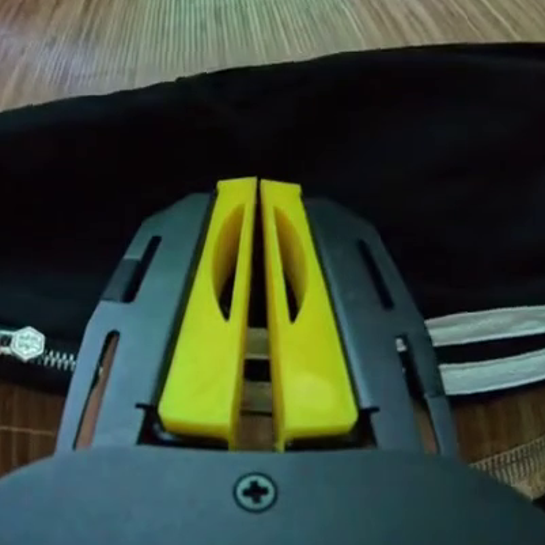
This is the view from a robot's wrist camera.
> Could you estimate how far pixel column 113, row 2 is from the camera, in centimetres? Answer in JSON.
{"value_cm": 25.8}
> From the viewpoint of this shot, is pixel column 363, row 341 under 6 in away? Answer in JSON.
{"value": true}
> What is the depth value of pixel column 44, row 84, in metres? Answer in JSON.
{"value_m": 0.219}
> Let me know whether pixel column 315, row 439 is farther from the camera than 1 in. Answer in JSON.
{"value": true}
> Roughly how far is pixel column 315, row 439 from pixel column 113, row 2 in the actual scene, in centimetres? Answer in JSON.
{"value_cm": 35.4}
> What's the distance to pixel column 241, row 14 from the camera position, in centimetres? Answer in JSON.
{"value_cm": 25.4}
